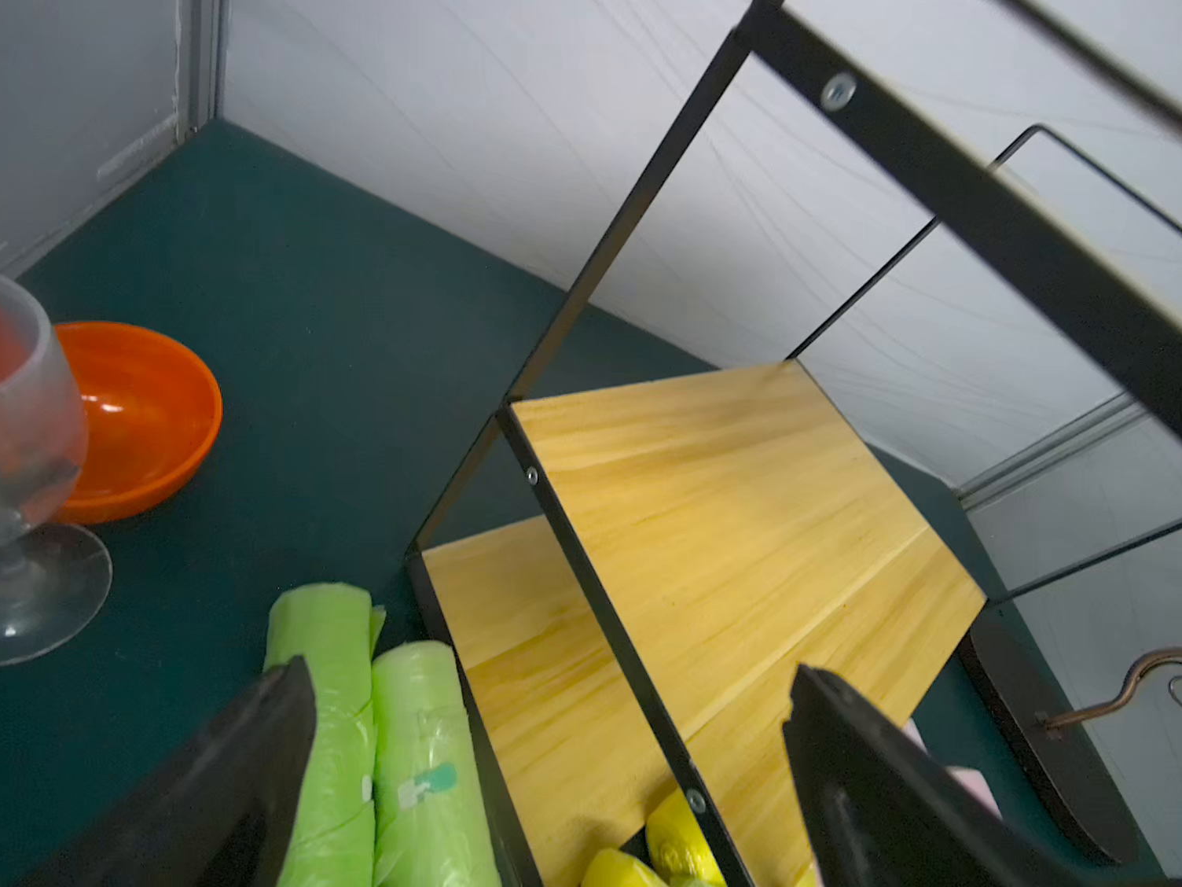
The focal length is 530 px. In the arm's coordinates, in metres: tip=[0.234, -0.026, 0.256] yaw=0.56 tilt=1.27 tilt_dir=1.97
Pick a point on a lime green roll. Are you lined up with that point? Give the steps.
Lime green roll: pixel (432, 822)
Where the gripper would land if lowered vertically: (338, 838)
Error right in the picture ≈ 0.040 m
Error up in the picture ≈ 0.007 m
Picture right, in the arm's axes = (cos(yaw), sin(yaw)) = (cos(0.56), sin(0.56)) = (0.847, 0.531)
Picture up, in the arm's axes = (-sin(yaw), cos(yaw)) = (-0.531, 0.847)
Move = error right × picture right + error up × picture up = 0.040 × (0.847, 0.531) + 0.007 × (-0.531, 0.847) = (0.030, 0.027) m
New position = tip + move = (0.234, -0.026) + (0.030, 0.027) = (0.264, 0.001) m
Length of the move = √(0.030² + 0.027²) = 0.040 m
Lined up (within 0.02 m)? 0.040 ≥ 0.02, so no
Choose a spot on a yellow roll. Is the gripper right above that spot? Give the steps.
Yellow roll: pixel (673, 836)
Where the gripper would land if lowered vertically: (338, 838)
Error right in the picture ≈ 0.191 m
Error up in the picture ≈ 0.010 m
Picture right, in the arm's axes = (cos(yaw), sin(yaw)) = (cos(0.56), sin(0.56)) = (0.847, 0.531)
Picture up, in the arm's axes = (-sin(yaw), cos(yaw)) = (-0.531, 0.847)
Move = error right × picture right + error up × picture up = 0.191 × (0.847, 0.531) + 0.010 × (-0.531, 0.847) = (0.156, 0.110) m
New position = tip + move = (0.234, -0.026) + (0.156, 0.110) = (0.390, 0.084) m
Length of the move = √(0.156² + 0.110²) = 0.191 m
Lined up (within 0.02 m)? 0.191 ≥ 0.02, so no
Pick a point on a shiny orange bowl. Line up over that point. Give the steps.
Shiny orange bowl: pixel (149, 387)
Where the gripper would land if lowered vertically: (338, 838)
Error right in the picture ≈ -0.162 m
Error up in the picture ≈ 0.196 m
Picture right, in the arm's axes = (cos(yaw), sin(yaw)) = (cos(0.56), sin(0.56)) = (0.847, 0.531)
Picture up, in the arm's axes = (-sin(yaw), cos(yaw)) = (-0.531, 0.847)
Move = error right × picture right + error up × picture up = -0.162 × (0.847, 0.531) + 0.196 × (-0.531, 0.847) = (-0.241, 0.080) m
New position = tip + move = (0.234, -0.026) + (-0.241, 0.080) = (-0.007, 0.054) m
Length of the move = √((-0.241)² + 0.080²) = 0.254 m
Lined up already (within 0.02 m)? 0.254 ≥ 0.02, so no
